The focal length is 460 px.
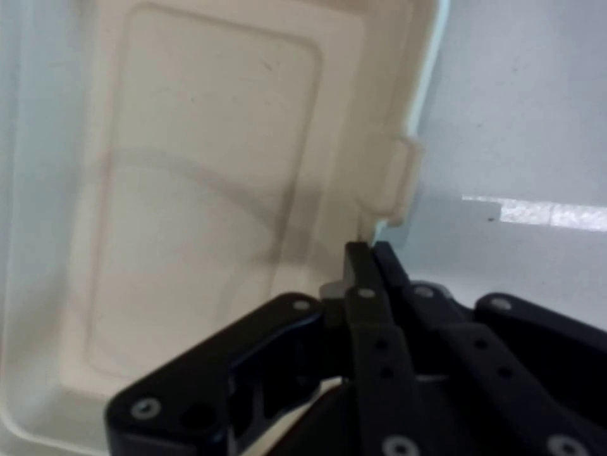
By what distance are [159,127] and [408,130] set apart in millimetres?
100

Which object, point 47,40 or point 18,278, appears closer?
point 47,40

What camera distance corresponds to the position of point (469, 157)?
0.18 m

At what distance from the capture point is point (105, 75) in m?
0.19

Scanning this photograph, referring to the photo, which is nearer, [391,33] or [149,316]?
[391,33]

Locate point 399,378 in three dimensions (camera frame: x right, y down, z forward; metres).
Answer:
(0.018, 0.028, 0.088)

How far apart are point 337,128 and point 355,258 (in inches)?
2.17

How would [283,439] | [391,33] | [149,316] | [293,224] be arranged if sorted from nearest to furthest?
[283,439] < [391,33] < [293,224] < [149,316]

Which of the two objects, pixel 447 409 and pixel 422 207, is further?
pixel 422 207

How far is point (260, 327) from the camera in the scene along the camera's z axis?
0.362 ft

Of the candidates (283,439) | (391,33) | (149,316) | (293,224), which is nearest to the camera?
(283,439)

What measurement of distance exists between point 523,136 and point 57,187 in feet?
0.62

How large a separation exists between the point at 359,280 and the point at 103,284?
0.431 ft

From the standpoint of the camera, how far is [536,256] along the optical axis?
0.607ft

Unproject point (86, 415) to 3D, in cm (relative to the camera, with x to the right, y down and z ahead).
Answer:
(-10.5, 9.1, 22.0)

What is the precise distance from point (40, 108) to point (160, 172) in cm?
5.4

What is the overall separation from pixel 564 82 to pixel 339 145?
8.2 centimetres

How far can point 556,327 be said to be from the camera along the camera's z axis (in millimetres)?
113

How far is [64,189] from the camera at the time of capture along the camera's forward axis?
199mm

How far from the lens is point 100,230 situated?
204 mm

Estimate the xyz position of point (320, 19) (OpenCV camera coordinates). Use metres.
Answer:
(0.006, -0.077, 0.172)

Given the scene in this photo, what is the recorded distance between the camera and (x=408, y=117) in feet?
0.55

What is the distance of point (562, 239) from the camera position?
0.597 ft
